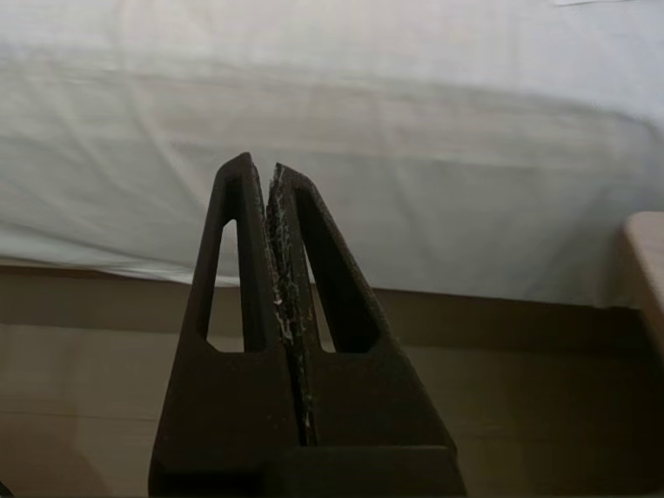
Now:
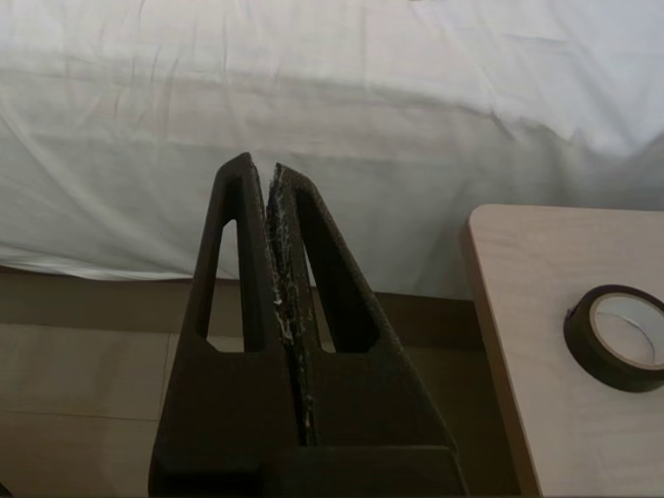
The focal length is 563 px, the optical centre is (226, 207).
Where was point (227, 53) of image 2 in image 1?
[379, 60]
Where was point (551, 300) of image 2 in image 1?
out of view
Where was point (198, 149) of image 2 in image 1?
[339, 156]
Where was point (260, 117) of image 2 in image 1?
[407, 125]
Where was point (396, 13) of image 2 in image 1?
[545, 19]
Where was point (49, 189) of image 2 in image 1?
[175, 196]
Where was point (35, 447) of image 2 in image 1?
[108, 452]
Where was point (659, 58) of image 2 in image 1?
out of view
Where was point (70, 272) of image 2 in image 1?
[176, 278]
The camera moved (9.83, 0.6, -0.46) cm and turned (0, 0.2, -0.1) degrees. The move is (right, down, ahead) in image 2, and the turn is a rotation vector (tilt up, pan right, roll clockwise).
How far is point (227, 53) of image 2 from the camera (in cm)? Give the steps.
In image 1: (379, 60)
Lens distortion: small
Without the rotation = (379, 60) rotated by (0, -0.2, 0.1) degrees = (377, 60)
Disparity in x = 377 - 227 = 150 px
Pixels from centre = 377 - 226 = 151 px
Depth = (focal length × move right - pixels from centre × move ahead) / disparity = (563 × 9.83 - 151 × (-0.46)) / 150 = (5534.29 - (-69.46)) / 150 = 5603.75 / 150 = 37.4 cm
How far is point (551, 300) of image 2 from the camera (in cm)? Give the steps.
In image 1: out of view, so can't triangulate
Depth ≈ 32.4 cm
